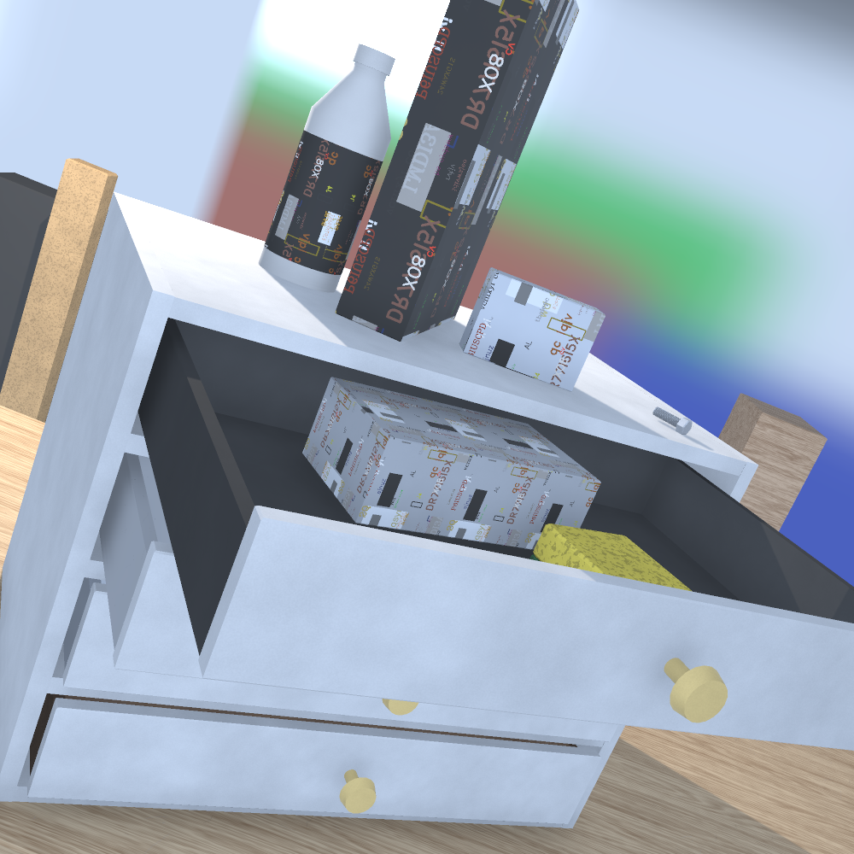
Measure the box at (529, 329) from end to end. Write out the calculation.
True size ~ 9.7 cm
Opposite edges: (473, 308), (588, 352)
Size in pixels = sqrt((588 - 473)**2 + (352 - 308)**2) = 123 px
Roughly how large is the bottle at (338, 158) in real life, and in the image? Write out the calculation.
True size ~ 18.3 cm
Opposite edges: (296, 282), (376, 50)
Size in pixels = sqrt((376 - 296)**2 + (282 - 50)**2) = 245 px
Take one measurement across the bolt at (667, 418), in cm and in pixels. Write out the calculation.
True size ~ 3.5 cm
Opposite edges: (653, 411), (690, 429)
Size in pixels = sqrt((690 - 653)**2 + (429 - 411)**2) = 41 px
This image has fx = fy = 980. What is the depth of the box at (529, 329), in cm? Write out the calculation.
Depth = focal length * true size / size in pixels = 980 * 9.7 / 123 = 77.3 cm
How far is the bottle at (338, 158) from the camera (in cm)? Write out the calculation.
Depth = focal length * true size / size in pixels = 980 * 18.3 / 245 = 73.2 cm
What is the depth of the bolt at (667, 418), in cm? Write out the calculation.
Depth = focal length * true size / size in pixels = 980 * 3.5 / 41 = 83.7 cm
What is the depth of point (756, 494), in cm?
351.1
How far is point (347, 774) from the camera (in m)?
0.748
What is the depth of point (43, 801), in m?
0.679
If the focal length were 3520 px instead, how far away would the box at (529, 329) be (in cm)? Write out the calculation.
Depth = focal length * true size / size in pixels = 3520 * 9.7 / 123 = 277.6 cm
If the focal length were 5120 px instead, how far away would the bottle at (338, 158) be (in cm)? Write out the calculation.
Depth = focal length * true size / size in pixels = 5120 * 18.3 / 245 = 382.4 cm
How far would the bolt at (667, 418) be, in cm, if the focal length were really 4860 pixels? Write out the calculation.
Depth = focal length * true size / size in pixels = 4860 * 3.5 / 41 = 414.9 cm
